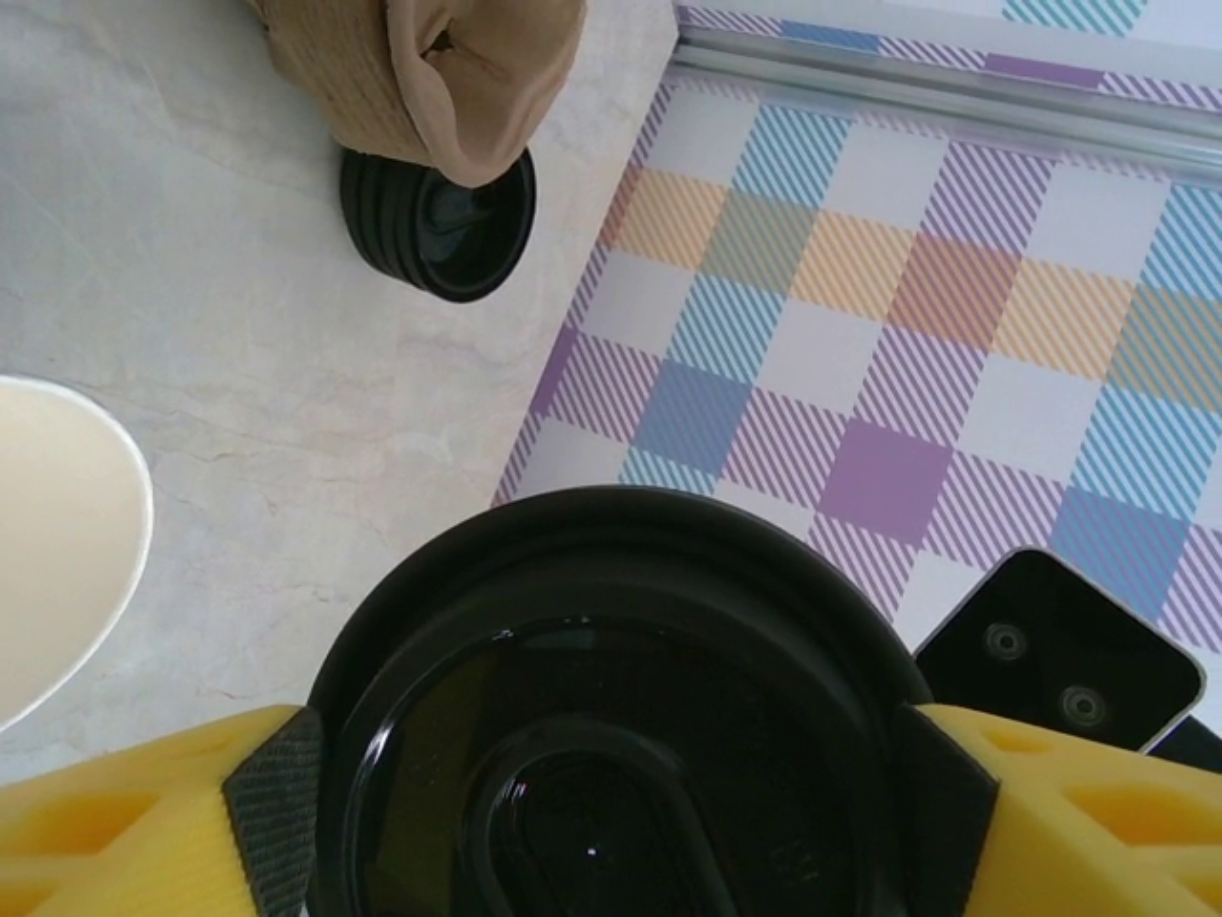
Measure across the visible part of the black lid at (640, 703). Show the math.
Real span ≈ 7.3 cm
Endpoints: (312, 703), (902, 703)
Span in the image = 902 - 312 = 590 px
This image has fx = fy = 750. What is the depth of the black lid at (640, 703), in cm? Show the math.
Depth = focal length * real span / span in the image = 750 * 7.3 / 590 = 9.3 cm
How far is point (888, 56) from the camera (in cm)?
64.9
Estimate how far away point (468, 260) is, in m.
0.394
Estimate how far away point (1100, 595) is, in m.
0.155
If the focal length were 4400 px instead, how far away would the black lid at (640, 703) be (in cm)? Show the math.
Depth = focal length * real span / span in the image = 4400 * 7.3 / 590 = 54.4 cm
